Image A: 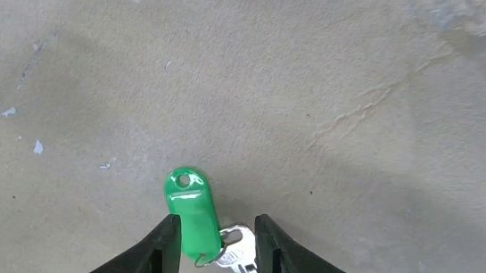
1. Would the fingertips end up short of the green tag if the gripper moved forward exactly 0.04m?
no
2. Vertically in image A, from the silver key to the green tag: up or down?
up
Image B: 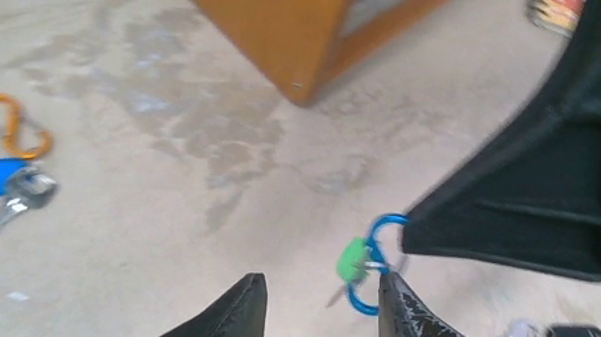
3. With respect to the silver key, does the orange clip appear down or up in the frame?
up
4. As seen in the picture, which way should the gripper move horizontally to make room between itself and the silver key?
right
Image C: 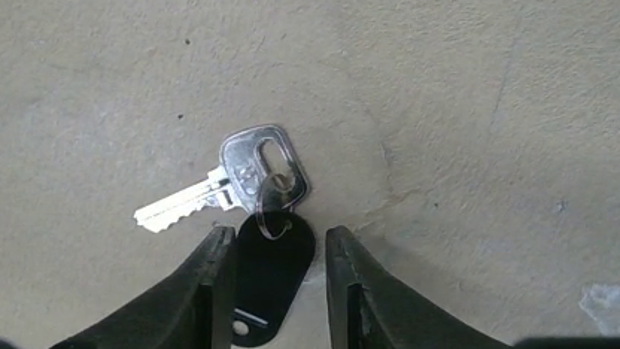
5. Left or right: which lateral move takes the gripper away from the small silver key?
right
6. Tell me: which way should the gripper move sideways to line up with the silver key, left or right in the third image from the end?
right
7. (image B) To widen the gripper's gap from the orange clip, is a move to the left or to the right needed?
right
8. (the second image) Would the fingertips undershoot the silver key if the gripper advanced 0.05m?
yes
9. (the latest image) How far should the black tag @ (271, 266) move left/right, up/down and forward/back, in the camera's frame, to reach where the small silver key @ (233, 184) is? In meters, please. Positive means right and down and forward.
(-0.011, -0.023, -0.003)
